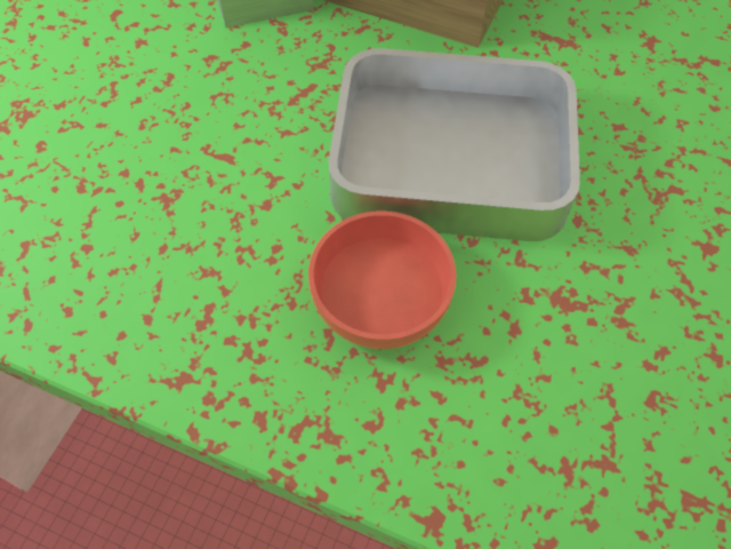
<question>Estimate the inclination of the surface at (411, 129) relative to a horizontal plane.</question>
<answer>0 degrees</answer>
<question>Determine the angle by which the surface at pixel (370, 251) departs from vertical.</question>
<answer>90 degrees</answer>
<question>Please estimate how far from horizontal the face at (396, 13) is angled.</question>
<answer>90 degrees</answer>
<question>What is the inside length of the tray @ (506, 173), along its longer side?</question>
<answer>14.3 centimeters</answer>
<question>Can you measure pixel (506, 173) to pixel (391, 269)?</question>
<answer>10.6 centimeters</answer>
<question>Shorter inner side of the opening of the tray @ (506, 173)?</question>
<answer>11.2 centimeters</answer>
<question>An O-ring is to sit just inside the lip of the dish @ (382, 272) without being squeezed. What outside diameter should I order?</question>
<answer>7.9 centimeters</answer>
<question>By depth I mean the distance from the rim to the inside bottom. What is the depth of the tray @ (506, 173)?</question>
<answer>2.9 centimeters</answer>
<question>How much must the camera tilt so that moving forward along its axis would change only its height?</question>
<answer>30 degrees</answer>
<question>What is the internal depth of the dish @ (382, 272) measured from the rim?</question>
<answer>2.0 centimeters</answer>
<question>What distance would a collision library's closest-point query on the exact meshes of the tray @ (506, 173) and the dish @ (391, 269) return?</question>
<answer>0.5 centimeters</answer>
